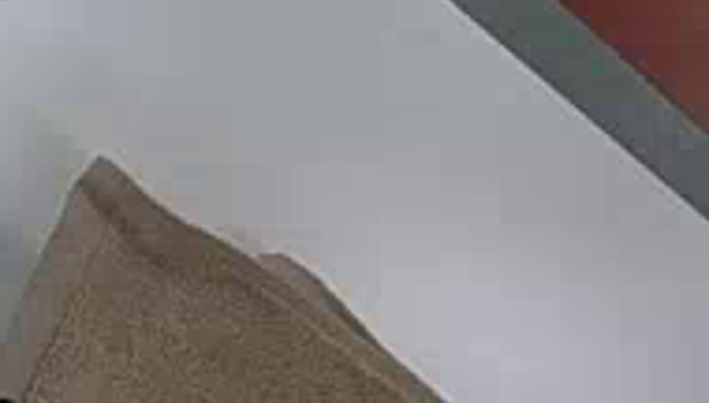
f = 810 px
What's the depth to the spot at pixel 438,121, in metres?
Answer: 0.437 metres
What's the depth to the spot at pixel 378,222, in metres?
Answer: 0.384 metres
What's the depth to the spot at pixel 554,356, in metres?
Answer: 0.417 metres
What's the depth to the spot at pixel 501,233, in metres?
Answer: 0.433 metres
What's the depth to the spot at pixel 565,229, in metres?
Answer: 0.464 metres
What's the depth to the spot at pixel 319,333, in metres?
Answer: 0.319 metres
